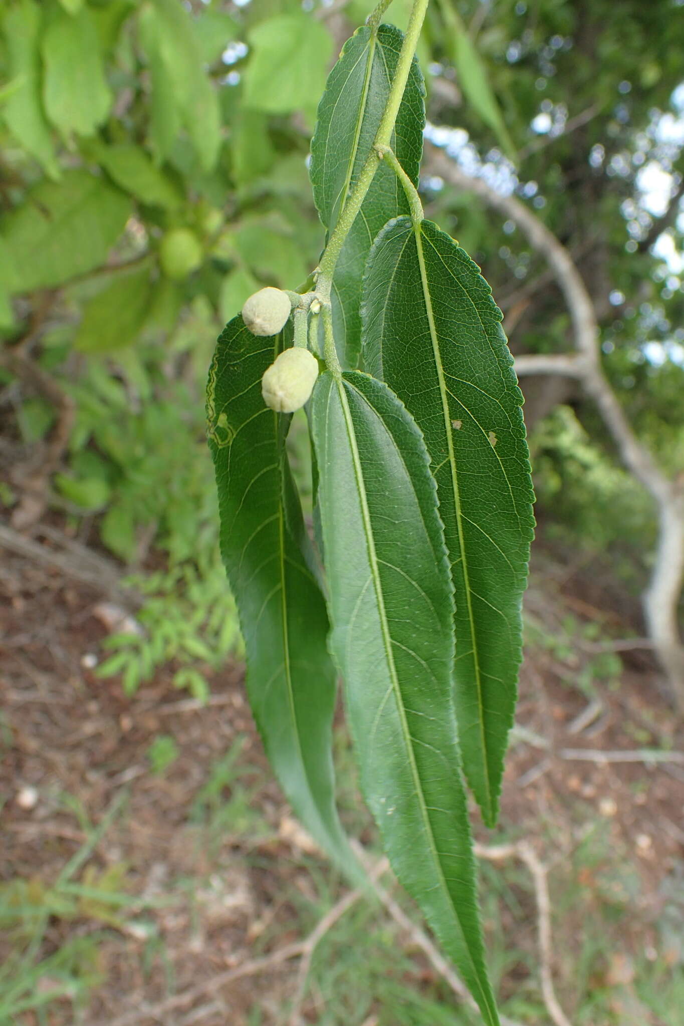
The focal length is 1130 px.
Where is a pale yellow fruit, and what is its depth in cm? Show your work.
Position in the image: (289, 379)
Endpoints: (273, 409), (306, 349)
Span in pixels = sqrt((306 - 273)**2 + (409 - 349)**2) = 68 px
Actual span ~ 1.1 cm
Depth = focal length * actual span / span in pixels = 1130 * 1.1 / 68 = 18.3 cm
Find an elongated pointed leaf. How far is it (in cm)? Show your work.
Position in the image: (469, 464)
Endpoints: (424, 222), (493, 821)
Span in pixels = sqrt((493 - 424)**2 + (821 - 222)**2) = 603 px
Actual span ~ 10.9 cm
Depth = focal length * actual span / span in pixels = 1130 * 10.9 / 603 = 20.4 cm
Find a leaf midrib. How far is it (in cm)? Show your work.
Position in the image: (391, 665)
Endpoints: (334, 382), (493, 1019)
Span in pixels = sqrt((493 - 334)**2 + (1019 - 382)**2) = 657 px
Actual span ~ 11.0 cm
Depth = focal length * actual span / span in pixels = 1130 * 11.0 / 657 = 18.9 cm
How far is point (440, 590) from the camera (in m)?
0.186
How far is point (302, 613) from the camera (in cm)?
21.4
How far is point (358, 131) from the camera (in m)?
0.207
